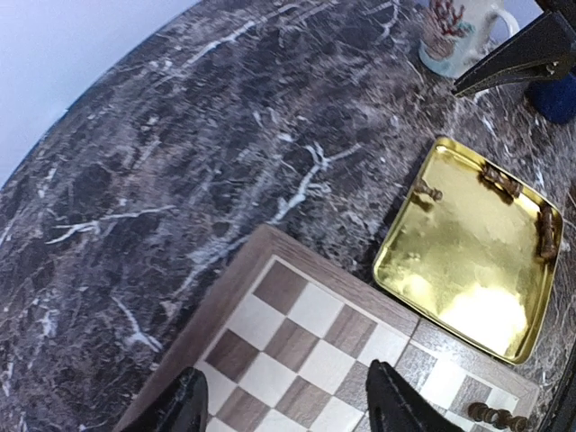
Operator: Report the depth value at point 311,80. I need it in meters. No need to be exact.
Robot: 0.34 meters
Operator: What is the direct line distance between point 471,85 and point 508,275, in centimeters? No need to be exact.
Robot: 19 centimeters
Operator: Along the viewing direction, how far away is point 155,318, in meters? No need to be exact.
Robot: 0.25 meters
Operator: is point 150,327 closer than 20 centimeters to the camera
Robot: no
